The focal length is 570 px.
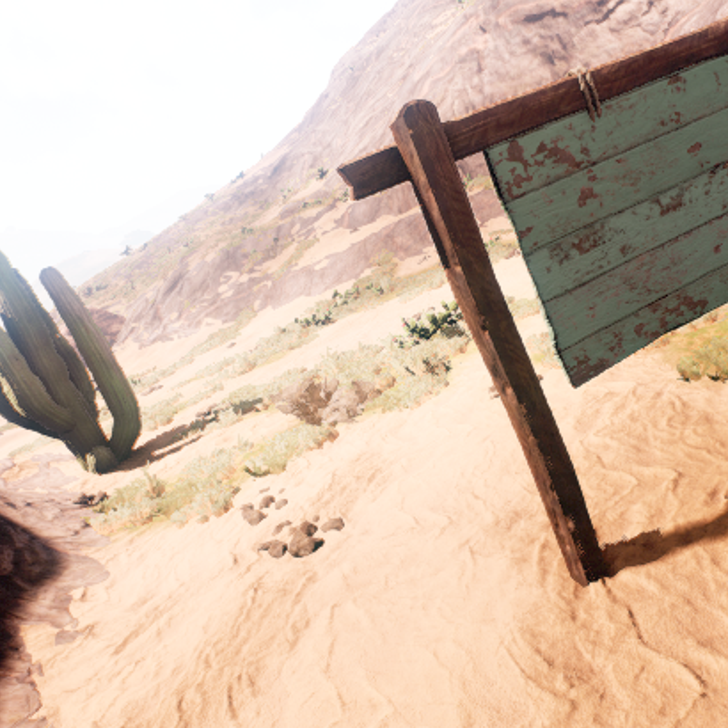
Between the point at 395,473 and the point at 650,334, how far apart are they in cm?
251

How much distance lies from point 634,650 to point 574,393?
2771 millimetres

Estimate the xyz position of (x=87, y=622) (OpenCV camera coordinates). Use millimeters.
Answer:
(-1918, 1832, 4398)

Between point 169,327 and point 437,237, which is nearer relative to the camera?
point 437,237

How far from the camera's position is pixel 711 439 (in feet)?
10.5

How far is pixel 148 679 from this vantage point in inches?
137

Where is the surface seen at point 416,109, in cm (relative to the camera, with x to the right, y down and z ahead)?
(21, -96, 210)

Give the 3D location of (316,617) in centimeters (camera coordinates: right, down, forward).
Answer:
(-23, 135, 312)

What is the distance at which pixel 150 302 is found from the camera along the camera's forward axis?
3145 centimetres

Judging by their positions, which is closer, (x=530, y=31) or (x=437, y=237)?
(x=437, y=237)

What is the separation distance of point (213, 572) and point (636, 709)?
312 cm

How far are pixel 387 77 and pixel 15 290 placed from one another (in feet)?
101

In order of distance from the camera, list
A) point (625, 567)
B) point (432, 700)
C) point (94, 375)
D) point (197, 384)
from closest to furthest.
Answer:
point (432, 700), point (625, 567), point (94, 375), point (197, 384)

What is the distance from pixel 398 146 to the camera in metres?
2.21

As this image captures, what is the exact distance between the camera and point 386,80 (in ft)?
111

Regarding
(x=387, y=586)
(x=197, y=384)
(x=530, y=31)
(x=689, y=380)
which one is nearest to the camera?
(x=387, y=586)

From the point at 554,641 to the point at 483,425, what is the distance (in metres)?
2.54

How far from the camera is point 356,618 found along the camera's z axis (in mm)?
2974

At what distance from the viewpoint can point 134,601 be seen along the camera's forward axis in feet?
14.8

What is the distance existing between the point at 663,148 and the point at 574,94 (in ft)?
1.71

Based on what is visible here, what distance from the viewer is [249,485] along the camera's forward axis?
5.73 metres

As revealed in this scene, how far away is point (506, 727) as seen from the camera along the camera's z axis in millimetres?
2083

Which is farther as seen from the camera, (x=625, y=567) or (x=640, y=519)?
(x=640, y=519)
